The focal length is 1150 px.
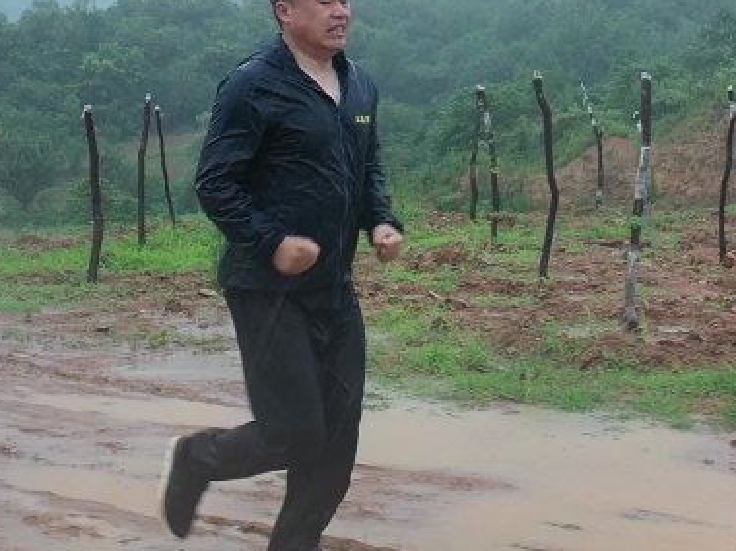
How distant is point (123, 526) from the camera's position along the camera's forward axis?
385 cm

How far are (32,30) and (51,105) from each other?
20.1 feet

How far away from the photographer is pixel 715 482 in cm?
452

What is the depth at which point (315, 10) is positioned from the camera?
3145mm

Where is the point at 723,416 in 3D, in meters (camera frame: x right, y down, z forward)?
(1.75, 0.69, 5.62)

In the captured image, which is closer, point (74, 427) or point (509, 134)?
point (74, 427)

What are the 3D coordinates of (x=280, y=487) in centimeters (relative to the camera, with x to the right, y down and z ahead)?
(-33, 80, 435)

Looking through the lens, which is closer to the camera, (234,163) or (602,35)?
(234,163)

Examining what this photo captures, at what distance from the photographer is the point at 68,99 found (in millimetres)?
40160

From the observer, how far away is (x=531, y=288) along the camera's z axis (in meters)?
10.7

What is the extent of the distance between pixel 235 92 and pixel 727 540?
2186mm

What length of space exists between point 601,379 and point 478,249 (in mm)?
7672

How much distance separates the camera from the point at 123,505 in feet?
13.5

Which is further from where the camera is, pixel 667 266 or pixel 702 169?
pixel 702 169

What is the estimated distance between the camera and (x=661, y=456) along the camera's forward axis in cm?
492

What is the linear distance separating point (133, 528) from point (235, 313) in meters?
1.01

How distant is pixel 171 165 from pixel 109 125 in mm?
3194

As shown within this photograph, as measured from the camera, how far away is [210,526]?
3.86 metres

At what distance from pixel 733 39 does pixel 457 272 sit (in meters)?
27.4

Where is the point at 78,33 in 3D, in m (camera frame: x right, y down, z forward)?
(-11.25, -9.42, 45.28)

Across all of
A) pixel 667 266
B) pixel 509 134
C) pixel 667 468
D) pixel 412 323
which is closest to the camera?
pixel 667 468

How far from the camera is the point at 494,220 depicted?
14566 millimetres

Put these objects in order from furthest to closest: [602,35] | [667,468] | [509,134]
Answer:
1. [602,35]
2. [509,134]
3. [667,468]
